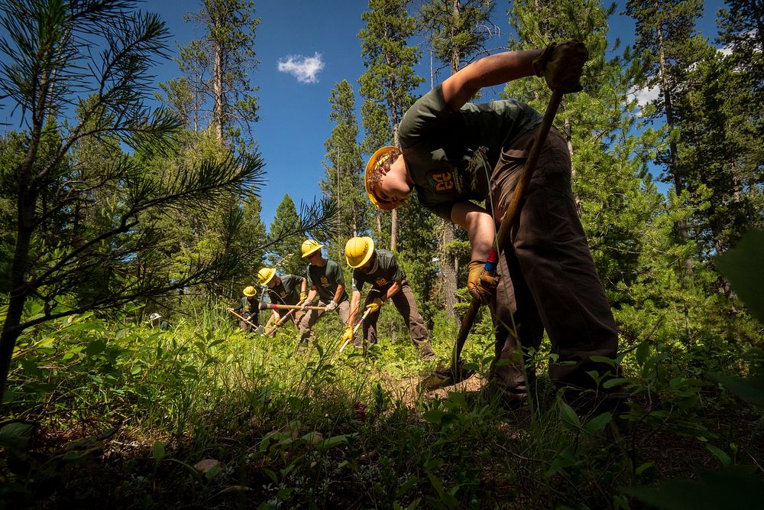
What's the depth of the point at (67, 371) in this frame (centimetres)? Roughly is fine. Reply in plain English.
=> From where the picture was taken, the point at (67, 371) is about 130 centimetres away.
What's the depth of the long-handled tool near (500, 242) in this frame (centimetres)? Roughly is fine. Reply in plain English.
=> From where the picture was taken, the long-handled tool near (500, 242) is about 164 centimetres away.
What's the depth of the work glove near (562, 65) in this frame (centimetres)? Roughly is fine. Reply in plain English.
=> From where the picture was taken, the work glove near (562, 65) is about 141 centimetres away.
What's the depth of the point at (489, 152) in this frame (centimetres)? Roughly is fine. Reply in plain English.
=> From where the picture was taken, the point at (489, 152) is about 180 centimetres away.
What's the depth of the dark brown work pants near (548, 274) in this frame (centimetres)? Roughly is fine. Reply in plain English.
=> From where the picture was taken, the dark brown work pants near (548, 274) is about 140 centimetres away.
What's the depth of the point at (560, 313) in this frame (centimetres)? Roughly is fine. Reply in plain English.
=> From where the picture was taken, the point at (560, 313) is about 137 centimetres away.
